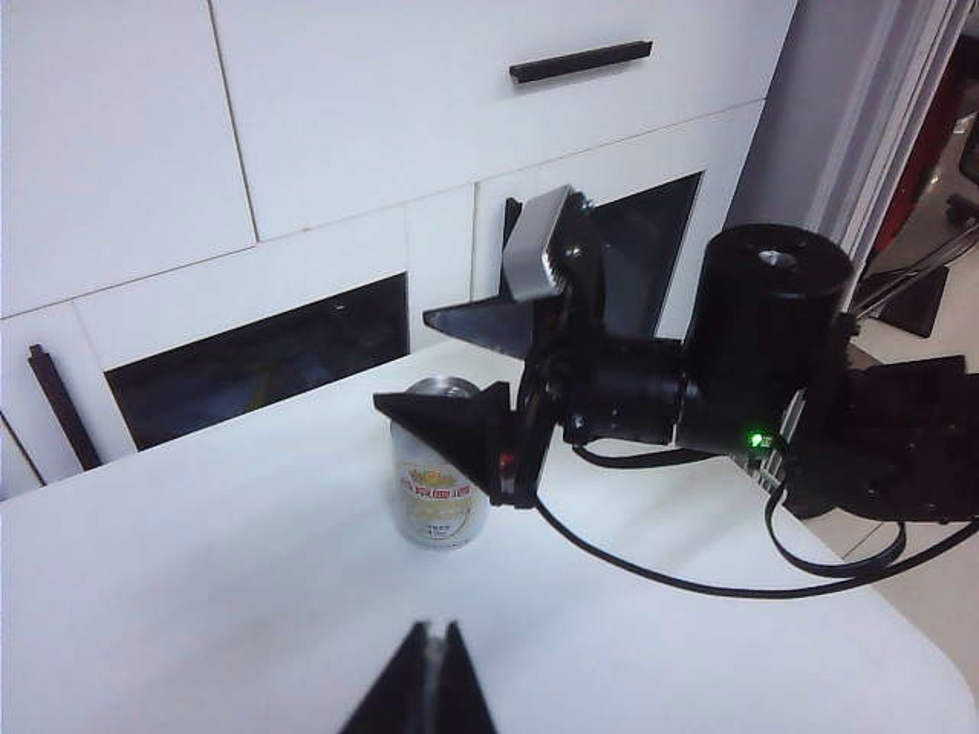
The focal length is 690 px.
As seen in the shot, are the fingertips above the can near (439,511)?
no
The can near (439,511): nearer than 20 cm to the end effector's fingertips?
no
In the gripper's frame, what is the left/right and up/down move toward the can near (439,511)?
left by 3.4 cm, down by 21.8 cm
